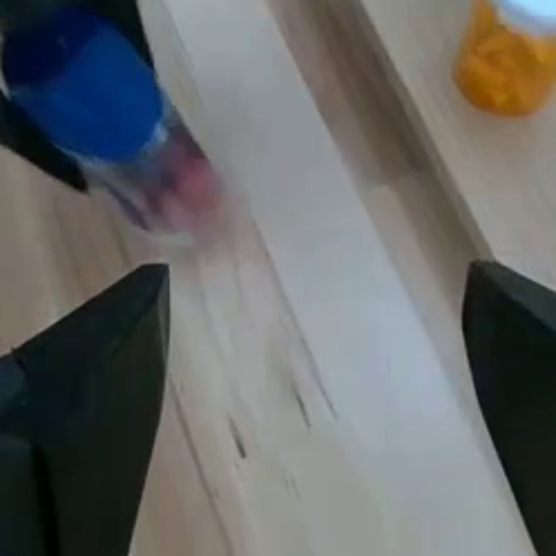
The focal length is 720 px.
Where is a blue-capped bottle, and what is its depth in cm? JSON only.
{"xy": [77, 74], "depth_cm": 22.0}
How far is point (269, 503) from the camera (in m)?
0.259
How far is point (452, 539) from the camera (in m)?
0.251
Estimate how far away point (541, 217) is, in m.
0.248
